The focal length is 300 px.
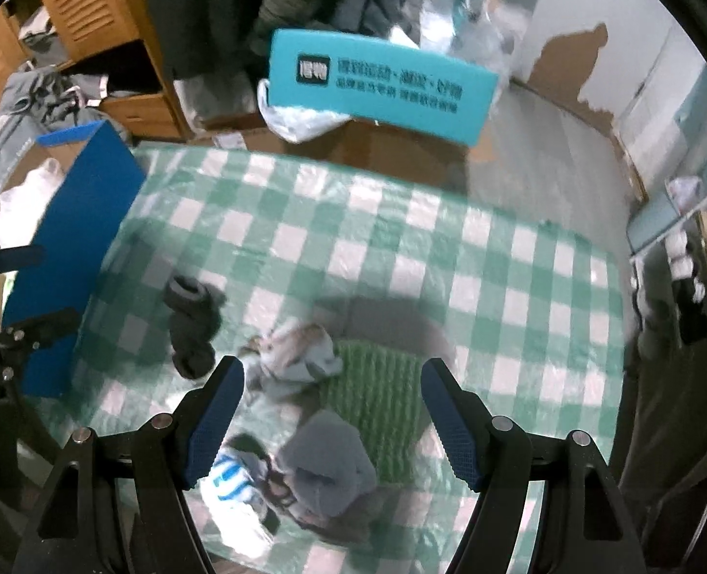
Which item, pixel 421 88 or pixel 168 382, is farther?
pixel 421 88

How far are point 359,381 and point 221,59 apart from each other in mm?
588

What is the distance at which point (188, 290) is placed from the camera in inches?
8.54

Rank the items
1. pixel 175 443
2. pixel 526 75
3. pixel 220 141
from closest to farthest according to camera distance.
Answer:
pixel 175 443
pixel 220 141
pixel 526 75

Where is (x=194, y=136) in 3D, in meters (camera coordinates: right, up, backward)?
(-0.507, 0.492, -0.785)

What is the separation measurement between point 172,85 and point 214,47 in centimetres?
33.8

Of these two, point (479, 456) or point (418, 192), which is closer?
point (479, 456)

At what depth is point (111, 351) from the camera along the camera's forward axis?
219 mm

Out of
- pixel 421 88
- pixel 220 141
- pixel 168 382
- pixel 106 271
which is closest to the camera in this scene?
pixel 168 382

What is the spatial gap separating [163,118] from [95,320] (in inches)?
29.96

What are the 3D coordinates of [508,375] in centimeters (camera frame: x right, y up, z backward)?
(15.0, -8.4, -25.4)

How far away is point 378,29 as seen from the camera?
1.042ft

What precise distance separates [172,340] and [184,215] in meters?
0.135

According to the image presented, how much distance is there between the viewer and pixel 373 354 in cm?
21.9

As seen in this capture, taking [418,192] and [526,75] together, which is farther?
[526,75]

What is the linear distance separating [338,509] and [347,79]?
1.597 feet

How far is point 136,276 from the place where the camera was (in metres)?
0.246

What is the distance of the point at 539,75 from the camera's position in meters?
0.969

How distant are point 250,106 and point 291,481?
0.868 meters

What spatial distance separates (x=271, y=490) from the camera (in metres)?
0.170

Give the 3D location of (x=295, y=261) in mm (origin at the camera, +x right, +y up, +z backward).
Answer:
(-55, 24, -278)

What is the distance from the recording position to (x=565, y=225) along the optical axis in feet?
2.534

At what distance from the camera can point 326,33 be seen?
0.310 metres
